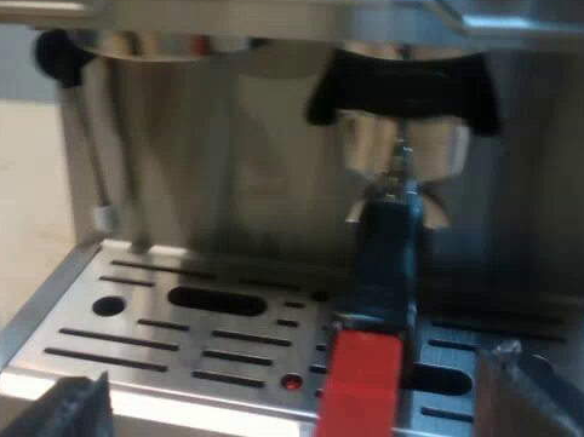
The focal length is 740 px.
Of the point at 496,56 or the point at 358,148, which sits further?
the point at 496,56

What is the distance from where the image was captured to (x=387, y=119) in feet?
0.981

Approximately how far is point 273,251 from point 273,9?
0.205 m

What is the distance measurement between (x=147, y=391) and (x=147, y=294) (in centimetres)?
7.5

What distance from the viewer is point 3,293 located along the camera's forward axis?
0.507m

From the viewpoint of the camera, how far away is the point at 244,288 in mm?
415

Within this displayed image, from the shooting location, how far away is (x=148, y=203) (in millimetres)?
432

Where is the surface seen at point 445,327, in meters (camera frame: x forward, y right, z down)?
(0.382, 0.079, 0.056)

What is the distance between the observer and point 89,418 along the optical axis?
0.102 m

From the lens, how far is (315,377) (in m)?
0.353

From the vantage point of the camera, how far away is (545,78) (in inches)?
13.75

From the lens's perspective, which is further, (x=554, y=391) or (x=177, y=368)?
(x=177, y=368)

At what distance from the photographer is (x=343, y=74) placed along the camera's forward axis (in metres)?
0.301

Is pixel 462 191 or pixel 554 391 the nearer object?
pixel 554 391

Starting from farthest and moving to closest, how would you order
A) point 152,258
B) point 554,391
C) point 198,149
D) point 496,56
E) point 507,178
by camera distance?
point 152,258 → point 198,149 → point 507,178 → point 496,56 → point 554,391

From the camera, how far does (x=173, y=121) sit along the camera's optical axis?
40.3 cm

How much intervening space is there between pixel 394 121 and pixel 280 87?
97mm

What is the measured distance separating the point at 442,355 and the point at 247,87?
0.548 feet

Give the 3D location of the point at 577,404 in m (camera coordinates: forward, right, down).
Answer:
(0.090, 0.034, 0.023)

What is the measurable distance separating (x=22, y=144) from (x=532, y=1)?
1.901 ft

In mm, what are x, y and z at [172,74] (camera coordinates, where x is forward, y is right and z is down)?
(390, -62, -75)

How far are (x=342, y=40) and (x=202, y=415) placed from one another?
0.608 ft

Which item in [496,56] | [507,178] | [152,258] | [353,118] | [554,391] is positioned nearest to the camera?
[554,391]
